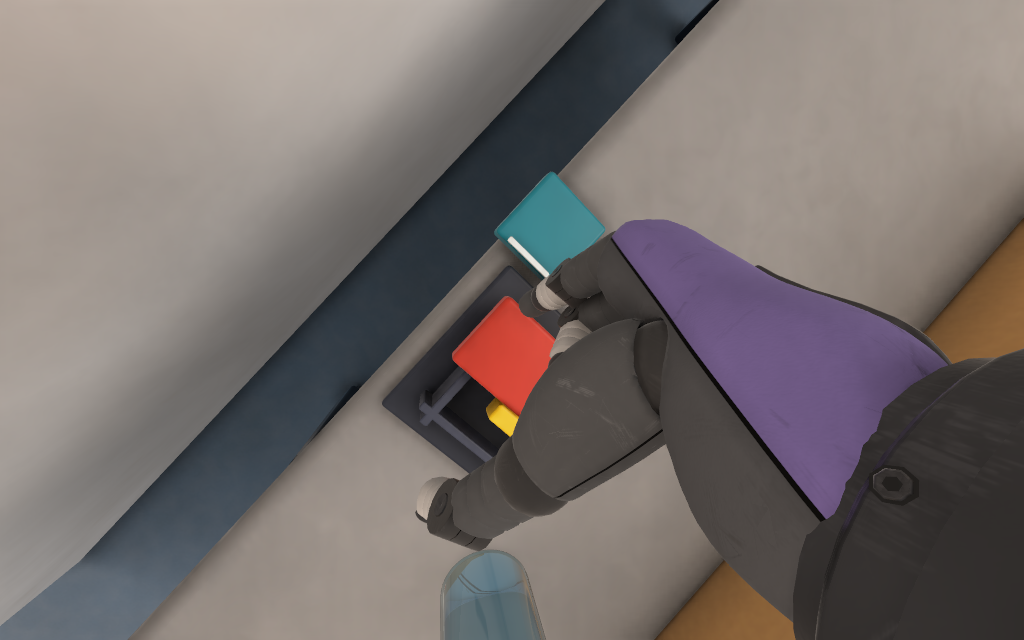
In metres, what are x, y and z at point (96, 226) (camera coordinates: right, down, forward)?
(-0.218, -0.049, 0.205)

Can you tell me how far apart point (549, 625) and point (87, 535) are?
96.8cm

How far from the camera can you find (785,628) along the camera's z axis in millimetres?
277

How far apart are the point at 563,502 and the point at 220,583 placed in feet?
0.989

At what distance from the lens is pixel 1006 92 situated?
0.334 meters

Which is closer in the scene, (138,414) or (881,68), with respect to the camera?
(881,68)

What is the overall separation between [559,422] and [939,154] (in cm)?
45.4

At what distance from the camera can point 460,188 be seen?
3.130 ft

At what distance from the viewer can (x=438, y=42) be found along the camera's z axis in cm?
37.2

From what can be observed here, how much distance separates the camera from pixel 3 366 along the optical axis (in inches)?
8.95

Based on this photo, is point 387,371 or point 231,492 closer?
point 387,371

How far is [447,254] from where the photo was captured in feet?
3.178

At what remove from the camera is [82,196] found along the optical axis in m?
0.185

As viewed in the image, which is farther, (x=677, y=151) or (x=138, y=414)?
(x=138, y=414)

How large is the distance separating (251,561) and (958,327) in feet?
1.896

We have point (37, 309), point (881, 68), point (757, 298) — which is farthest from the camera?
point (881, 68)

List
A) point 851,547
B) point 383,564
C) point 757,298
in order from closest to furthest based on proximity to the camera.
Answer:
1. point 851,547
2. point 757,298
3. point 383,564

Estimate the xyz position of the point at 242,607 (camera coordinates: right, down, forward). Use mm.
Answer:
(-187, 200, 272)

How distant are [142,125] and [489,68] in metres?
0.504

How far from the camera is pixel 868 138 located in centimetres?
31.5

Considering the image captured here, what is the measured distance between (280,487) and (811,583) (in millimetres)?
310

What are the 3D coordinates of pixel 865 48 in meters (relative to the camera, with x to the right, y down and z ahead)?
(0.274, -0.211, 0.304)

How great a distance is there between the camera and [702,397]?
0.062 meters
